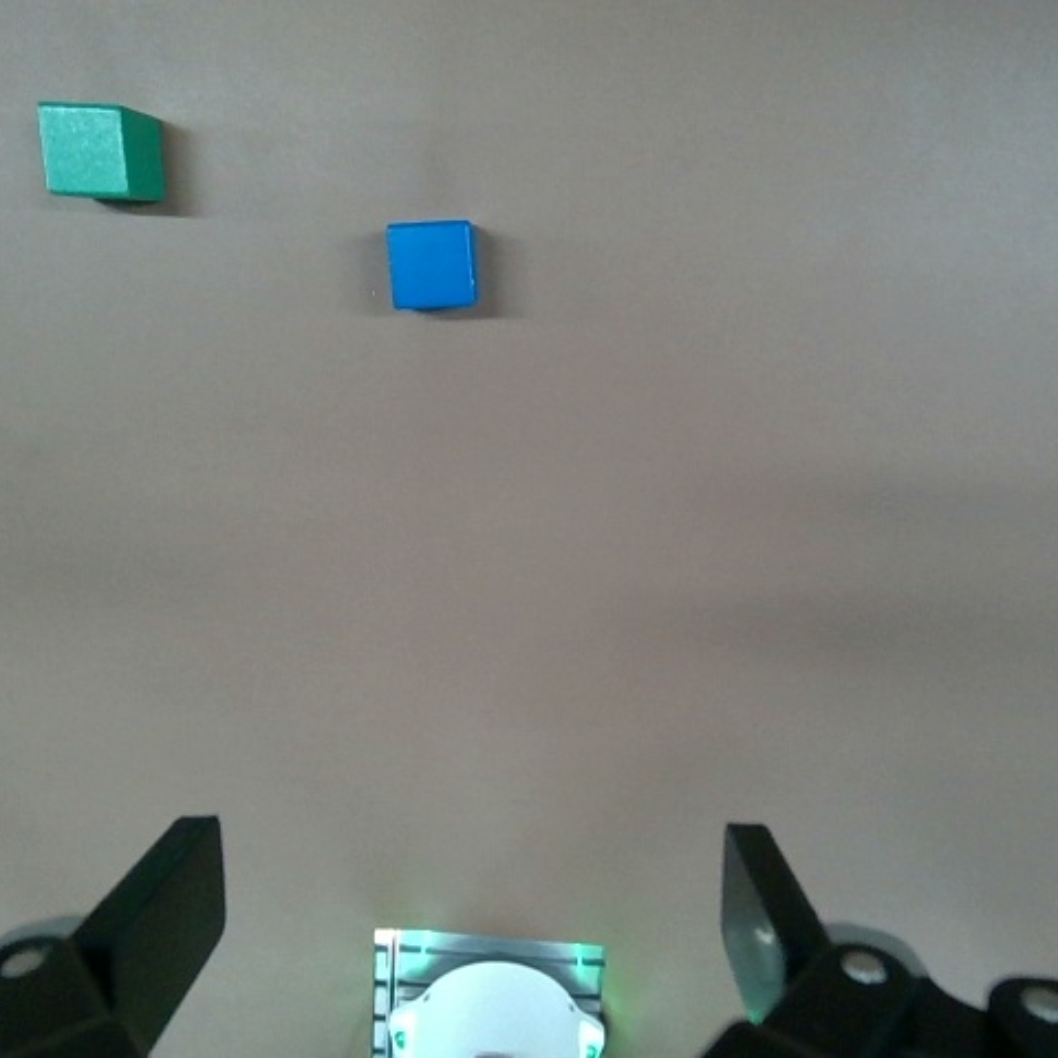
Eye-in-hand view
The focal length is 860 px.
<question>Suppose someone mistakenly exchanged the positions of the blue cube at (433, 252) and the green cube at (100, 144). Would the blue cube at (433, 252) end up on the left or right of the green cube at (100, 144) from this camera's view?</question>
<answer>left</answer>
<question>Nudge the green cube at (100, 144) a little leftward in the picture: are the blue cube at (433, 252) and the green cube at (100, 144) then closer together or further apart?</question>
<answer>further apart</answer>
